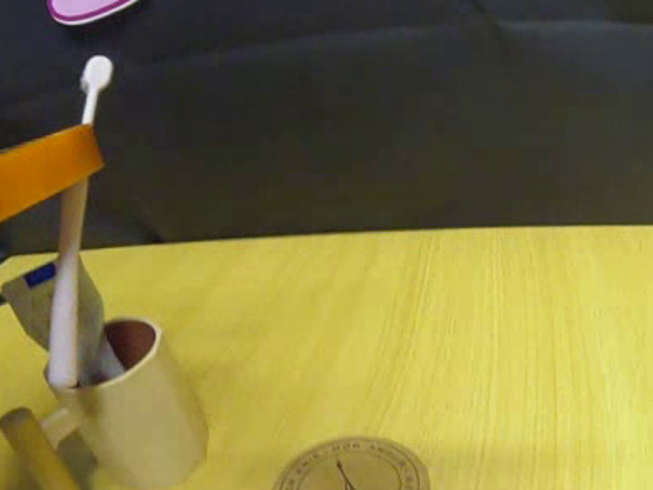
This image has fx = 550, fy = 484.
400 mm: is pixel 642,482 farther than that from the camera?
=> no
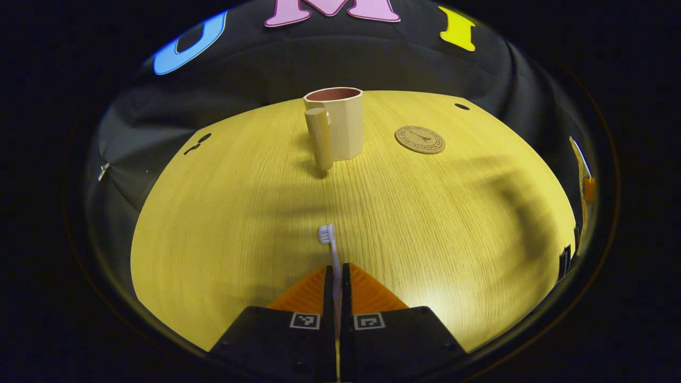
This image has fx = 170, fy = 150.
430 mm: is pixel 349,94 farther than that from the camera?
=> no
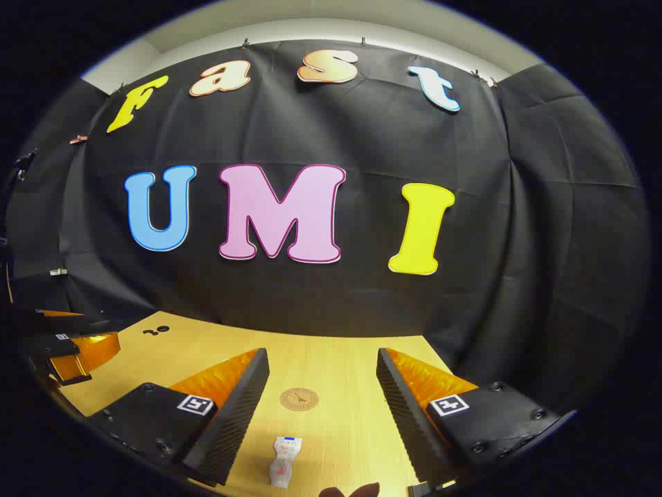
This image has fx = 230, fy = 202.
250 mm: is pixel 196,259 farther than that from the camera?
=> yes
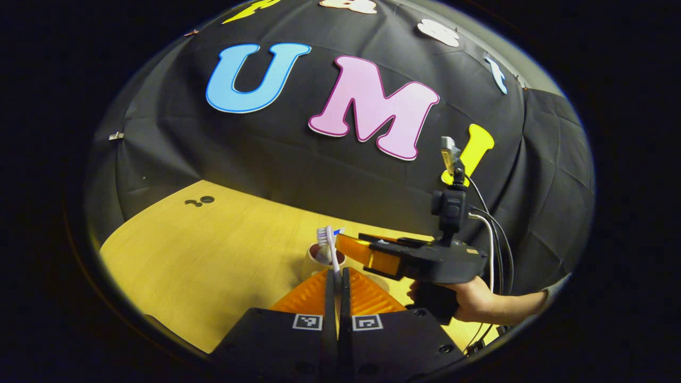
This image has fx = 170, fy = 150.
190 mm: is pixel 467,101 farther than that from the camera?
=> yes
